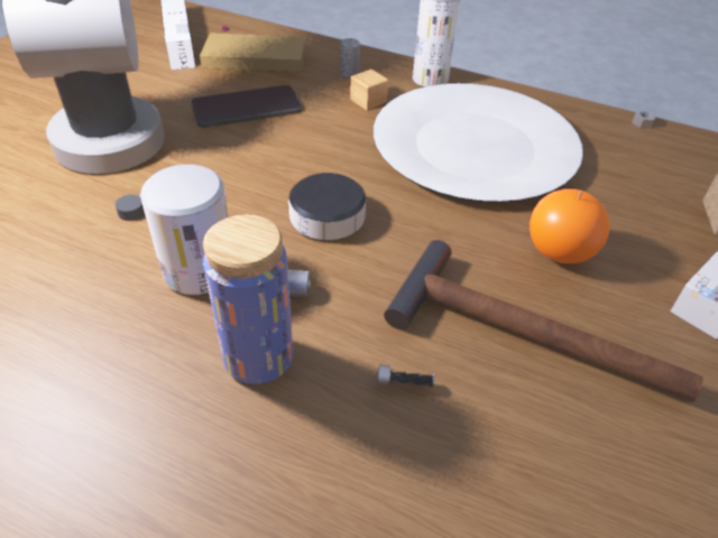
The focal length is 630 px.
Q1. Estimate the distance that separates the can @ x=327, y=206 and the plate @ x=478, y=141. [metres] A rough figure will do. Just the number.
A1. 0.27

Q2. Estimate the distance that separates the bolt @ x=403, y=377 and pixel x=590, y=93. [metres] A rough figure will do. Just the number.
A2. 2.14

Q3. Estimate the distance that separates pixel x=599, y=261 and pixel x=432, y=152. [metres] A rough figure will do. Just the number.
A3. 0.25

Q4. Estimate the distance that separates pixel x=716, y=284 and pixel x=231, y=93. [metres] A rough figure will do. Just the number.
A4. 0.65

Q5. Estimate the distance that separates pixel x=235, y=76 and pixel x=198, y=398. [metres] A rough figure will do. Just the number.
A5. 0.56

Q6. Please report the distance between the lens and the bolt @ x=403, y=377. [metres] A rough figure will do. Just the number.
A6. 0.55

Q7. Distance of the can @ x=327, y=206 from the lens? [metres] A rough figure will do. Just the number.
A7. 0.67

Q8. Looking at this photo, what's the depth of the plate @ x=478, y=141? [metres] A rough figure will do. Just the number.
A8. 0.83

